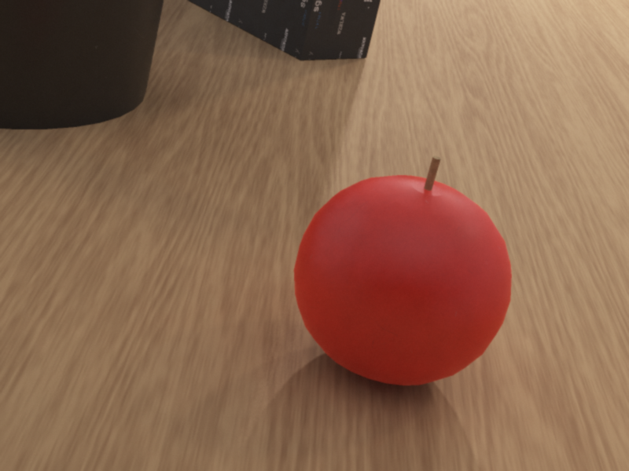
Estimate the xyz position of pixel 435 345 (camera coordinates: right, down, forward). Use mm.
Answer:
(35, 31, 317)

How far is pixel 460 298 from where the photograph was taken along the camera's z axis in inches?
12.38

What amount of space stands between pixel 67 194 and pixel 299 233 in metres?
0.089

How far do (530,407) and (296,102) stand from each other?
0.272 meters

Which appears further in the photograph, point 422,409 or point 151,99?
point 151,99

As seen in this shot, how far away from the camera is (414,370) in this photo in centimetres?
32.4

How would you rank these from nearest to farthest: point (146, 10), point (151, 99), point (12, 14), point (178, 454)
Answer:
1. point (178, 454)
2. point (12, 14)
3. point (146, 10)
4. point (151, 99)

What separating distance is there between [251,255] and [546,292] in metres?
0.118

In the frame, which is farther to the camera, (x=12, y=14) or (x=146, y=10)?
(x=146, y=10)

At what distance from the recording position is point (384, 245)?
0.314m

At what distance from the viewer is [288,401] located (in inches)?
12.79

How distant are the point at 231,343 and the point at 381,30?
46.3 cm

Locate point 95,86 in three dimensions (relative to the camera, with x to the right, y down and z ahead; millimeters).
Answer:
(-94, -64, 480)

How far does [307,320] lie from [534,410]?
7.9 cm

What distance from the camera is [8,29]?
17.45 inches

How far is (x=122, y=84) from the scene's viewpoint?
49.6 cm

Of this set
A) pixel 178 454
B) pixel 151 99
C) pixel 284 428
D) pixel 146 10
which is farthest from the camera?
pixel 151 99

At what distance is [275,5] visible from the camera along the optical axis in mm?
663

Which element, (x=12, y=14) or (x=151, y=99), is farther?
(x=151, y=99)

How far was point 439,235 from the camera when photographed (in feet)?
1.035

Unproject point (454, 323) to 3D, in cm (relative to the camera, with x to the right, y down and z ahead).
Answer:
(4.0, 2.5, 31.6)

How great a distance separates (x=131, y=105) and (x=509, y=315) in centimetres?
20.8

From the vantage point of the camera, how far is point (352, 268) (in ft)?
1.035
